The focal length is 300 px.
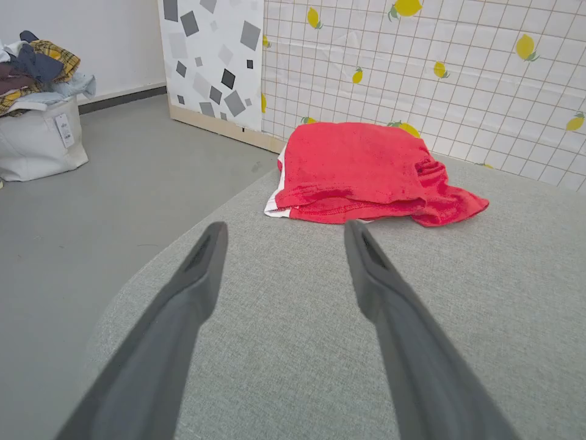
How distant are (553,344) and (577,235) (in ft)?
0.553

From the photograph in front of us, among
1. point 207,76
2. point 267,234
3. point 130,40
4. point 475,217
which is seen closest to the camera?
point 267,234

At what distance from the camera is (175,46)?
1174 millimetres

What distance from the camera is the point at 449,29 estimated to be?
0.751 metres

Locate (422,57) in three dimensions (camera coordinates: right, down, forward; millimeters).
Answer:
(348, -440, 811)

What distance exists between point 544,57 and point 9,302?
134.5 centimetres

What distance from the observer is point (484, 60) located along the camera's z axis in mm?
749

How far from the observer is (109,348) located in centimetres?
22.7

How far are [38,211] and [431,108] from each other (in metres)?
1.208

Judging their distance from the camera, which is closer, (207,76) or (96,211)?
(96,211)

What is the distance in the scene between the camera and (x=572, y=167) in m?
0.770

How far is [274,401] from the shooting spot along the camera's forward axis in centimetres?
18.6

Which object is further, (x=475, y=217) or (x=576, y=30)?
(x=576, y=30)

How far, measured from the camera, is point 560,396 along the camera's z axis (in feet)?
0.640

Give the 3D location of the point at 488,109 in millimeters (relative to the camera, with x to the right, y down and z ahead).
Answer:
(513, -292, 799)

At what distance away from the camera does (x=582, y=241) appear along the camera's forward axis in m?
0.316

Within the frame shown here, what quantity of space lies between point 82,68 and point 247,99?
0.866m

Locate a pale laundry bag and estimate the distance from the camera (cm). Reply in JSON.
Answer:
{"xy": [27, 140], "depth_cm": 87.4}
